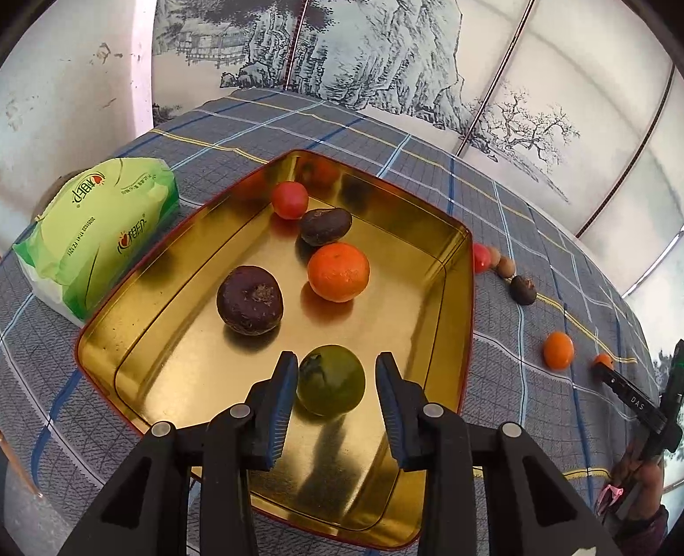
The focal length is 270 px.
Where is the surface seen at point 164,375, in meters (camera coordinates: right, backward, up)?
(-0.104, -0.126, -0.056)

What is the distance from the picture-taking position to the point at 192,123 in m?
0.33

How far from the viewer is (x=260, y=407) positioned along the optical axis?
77 mm

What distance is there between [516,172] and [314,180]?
25.99 inches

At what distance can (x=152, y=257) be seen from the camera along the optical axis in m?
0.12

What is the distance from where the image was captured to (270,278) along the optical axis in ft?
0.52

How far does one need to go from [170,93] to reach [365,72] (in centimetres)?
61.0

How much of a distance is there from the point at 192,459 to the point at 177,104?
0.96m

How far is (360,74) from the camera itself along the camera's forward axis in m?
0.53

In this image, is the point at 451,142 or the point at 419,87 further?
the point at 451,142

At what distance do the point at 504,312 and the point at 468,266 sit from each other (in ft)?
0.32

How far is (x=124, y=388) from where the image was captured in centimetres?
11.1

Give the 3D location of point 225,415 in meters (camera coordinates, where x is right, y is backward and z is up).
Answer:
(-0.036, -0.069, -0.042)

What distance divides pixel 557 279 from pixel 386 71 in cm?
58.5

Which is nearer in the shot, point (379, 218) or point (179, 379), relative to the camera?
point (179, 379)

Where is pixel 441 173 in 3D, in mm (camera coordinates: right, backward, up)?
(169, -413, 178)

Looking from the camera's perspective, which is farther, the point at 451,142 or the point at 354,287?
the point at 451,142

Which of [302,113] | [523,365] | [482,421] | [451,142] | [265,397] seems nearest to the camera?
[265,397]

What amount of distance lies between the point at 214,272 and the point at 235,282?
0.05m

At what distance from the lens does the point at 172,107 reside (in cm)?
62.4

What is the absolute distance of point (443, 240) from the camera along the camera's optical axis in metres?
0.24

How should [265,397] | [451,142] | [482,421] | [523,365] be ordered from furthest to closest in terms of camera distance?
[451,142] → [523,365] → [482,421] → [265,397]

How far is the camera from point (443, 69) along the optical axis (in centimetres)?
47.9
